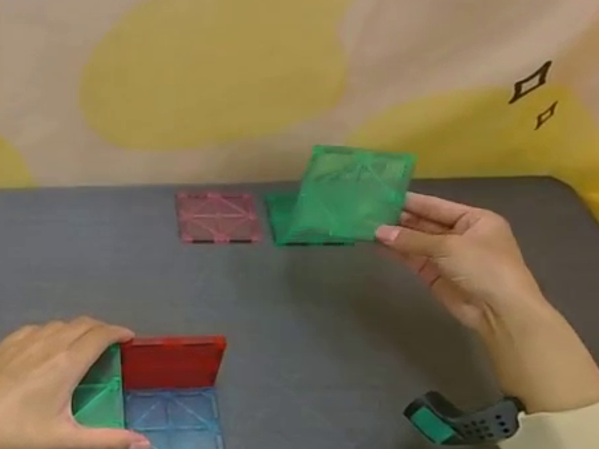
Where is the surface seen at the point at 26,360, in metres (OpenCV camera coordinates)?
(-0.160, 0.089, 0.349)

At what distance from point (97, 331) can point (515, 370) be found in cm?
25.9

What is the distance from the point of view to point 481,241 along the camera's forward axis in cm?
46.8

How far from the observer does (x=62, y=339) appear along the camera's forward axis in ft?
1.219

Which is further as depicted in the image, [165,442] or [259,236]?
[259,236]

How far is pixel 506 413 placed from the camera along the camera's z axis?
426 millimetres

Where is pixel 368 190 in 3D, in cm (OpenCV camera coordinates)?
(4.9, -2.7, 52.6)

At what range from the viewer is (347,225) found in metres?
0.527

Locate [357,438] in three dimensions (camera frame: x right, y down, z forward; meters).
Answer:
(0.045, 0.178, 0.487)

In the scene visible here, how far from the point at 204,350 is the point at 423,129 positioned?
0.364m

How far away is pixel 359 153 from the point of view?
53.4 cm

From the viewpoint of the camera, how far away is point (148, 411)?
45.7 cm

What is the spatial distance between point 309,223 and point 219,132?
168 millimetres

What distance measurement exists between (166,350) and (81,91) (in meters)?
0.288

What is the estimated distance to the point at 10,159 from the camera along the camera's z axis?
1.924 ft

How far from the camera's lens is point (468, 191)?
2.693 feet

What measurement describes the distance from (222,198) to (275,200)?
56mm

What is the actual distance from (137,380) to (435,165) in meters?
0.421

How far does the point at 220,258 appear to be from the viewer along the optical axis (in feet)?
1.977
